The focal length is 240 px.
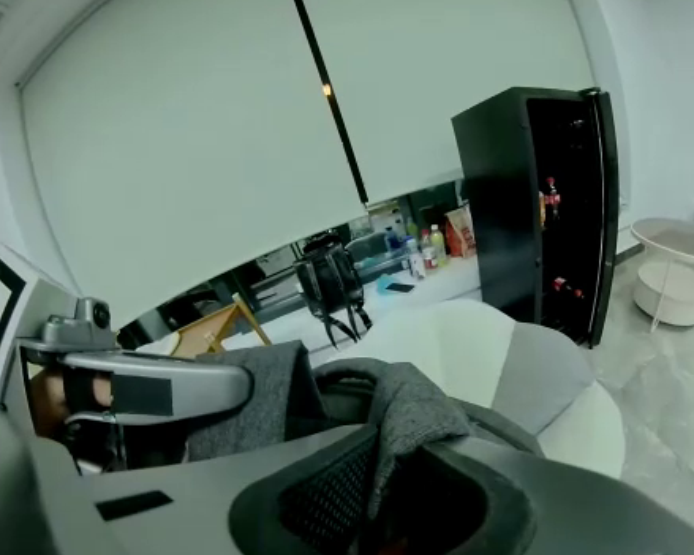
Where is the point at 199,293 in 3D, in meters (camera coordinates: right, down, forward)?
(-1.133, 0.100, 1.750)

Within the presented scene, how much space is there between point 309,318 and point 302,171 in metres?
0.680

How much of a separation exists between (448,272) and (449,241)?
0.198 metres

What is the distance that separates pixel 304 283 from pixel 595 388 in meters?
1.099

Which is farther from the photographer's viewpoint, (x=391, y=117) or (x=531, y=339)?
(x=391, y=117)

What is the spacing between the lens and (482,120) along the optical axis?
60.6 centimetres

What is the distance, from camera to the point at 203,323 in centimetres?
73.5

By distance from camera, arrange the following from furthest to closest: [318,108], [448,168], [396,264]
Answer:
1. [396,264]
2. [448,168]
3. [318,108]

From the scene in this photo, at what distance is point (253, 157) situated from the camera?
0.994m

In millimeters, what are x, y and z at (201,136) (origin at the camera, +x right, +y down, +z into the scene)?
(-653, -623, 941)

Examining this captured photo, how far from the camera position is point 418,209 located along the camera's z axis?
58.10 inches

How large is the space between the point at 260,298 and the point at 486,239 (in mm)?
1328

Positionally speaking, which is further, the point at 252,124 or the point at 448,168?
the point at 448,168

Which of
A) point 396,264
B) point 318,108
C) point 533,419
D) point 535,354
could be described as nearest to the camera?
point 533,419

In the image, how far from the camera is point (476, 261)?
1076mm

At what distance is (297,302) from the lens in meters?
1.301

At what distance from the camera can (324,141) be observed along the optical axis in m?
0.992

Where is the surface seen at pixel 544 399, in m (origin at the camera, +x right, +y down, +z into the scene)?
(0.486, 0.299, 0.422)

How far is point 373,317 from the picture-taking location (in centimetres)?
101.8

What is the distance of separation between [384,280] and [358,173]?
0.532 m

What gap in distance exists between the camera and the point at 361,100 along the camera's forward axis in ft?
3.064

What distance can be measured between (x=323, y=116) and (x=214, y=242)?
2.434 feet
